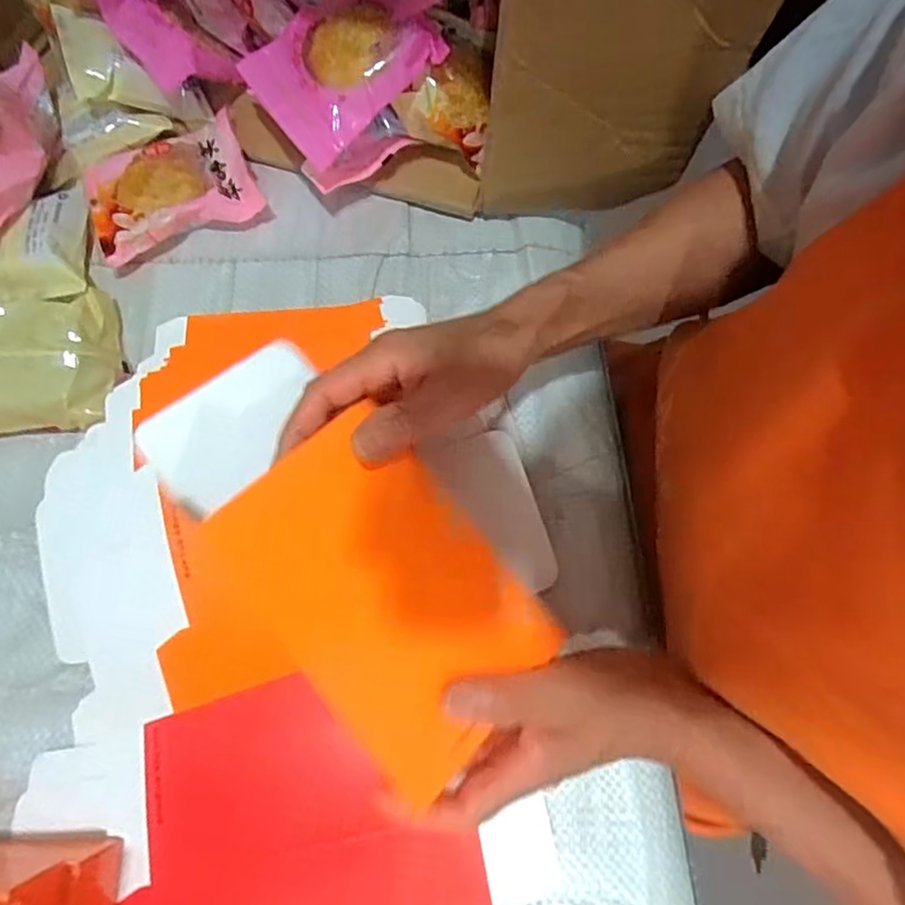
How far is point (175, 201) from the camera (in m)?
0.466
